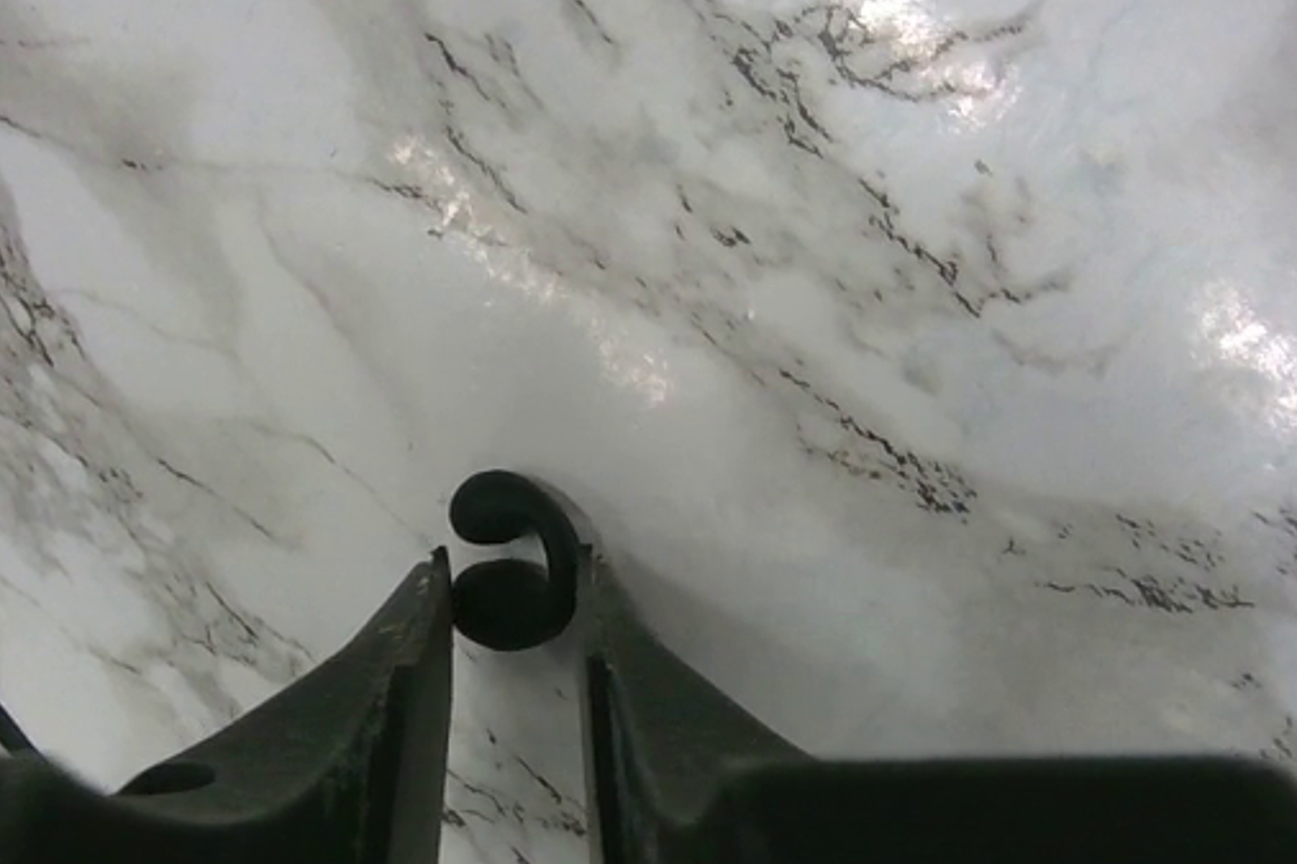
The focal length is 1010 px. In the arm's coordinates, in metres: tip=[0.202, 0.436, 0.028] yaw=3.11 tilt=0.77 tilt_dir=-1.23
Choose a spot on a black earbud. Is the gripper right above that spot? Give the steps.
Black earbud: at (495, 598)
Where the gripper would land: (540, 571)
Gap right in the picture: about -0.008 m
Gap up in the picture: about -0.005 m
Picture right, in the arm's axes = (cos(yaw), sin(yaw)) = (cos(3.11), sin(3.11)) = (-1.000, 0.032)
Picture up, in the arm's axes = (-sin(yaw), cos(yaw)) = (-0.032, -1.000)
Move = gap right * picture right + gap up * picture up = -0.008 * (-1.000, 0.032) + (-0.005) * (-0.032, -1.000) = (0.008, 0.005) m
New position = tip + move = (0.202, 0.436) + (0.008, 0.005) = (0.210, 0.441) m
Distance to move = sqrt(0.008^2 + 0.005^2) = 0.009 m
Lined up (within 0.02 m)? 0.009 < 0.02, so yes
